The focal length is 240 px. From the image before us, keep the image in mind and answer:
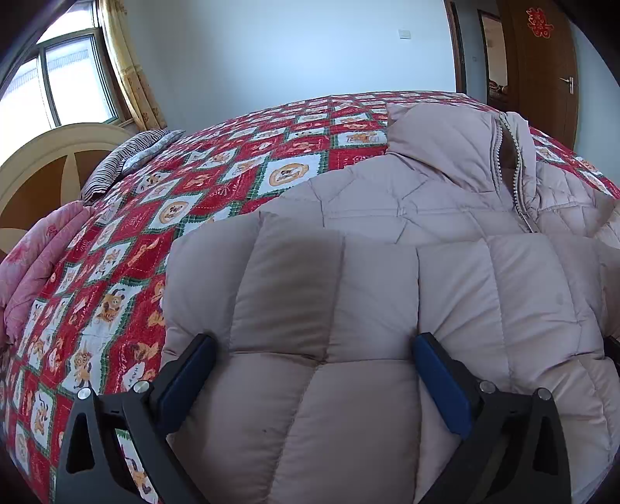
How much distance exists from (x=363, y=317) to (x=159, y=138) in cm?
144.1

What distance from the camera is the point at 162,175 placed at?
0.479m

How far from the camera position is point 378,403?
0.269 ft

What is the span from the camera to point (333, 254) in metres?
0.119

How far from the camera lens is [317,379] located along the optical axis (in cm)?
9.3

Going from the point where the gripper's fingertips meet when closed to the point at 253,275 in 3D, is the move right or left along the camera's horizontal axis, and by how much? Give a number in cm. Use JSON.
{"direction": "left", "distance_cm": 2.7}

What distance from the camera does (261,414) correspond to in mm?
79

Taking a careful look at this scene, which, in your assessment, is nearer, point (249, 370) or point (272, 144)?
point (249, 370)

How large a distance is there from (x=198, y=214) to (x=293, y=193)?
158 mm

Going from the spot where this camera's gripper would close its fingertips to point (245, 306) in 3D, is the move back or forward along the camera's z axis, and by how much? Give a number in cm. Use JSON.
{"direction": "back", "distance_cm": 2.6}

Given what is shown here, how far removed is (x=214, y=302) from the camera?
0.106 m

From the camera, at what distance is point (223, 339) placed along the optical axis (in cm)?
10.2

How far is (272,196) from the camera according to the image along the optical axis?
255 mm

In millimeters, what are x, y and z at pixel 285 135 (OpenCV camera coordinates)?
(-58, -279, 446)

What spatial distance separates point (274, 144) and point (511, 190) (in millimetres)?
403

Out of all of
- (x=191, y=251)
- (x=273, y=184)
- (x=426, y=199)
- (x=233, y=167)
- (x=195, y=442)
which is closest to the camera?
(x=195, y=442)

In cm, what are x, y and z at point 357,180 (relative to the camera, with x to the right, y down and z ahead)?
(3.6, -7.1, 18.3)

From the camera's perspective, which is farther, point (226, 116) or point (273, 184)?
point (226, 116)

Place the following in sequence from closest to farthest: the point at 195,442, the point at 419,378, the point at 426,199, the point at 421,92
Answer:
1. the point at 195,442
2. the point at 419,378
3. the point at 426,199
4. the point at 421,92

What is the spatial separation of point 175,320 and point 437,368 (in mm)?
123

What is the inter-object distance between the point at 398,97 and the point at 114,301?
39.41 inches

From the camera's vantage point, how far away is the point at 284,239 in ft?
0.385

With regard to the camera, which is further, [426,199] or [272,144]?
[272,144]

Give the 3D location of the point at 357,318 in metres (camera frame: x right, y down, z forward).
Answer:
(0.021, 0.023, 0.107)

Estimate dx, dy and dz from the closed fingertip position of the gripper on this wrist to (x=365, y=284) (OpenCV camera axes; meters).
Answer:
(0.026, -0.026, -0.017)

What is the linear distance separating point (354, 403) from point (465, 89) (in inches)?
164.19

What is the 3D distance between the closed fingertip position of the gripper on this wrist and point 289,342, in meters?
0.032
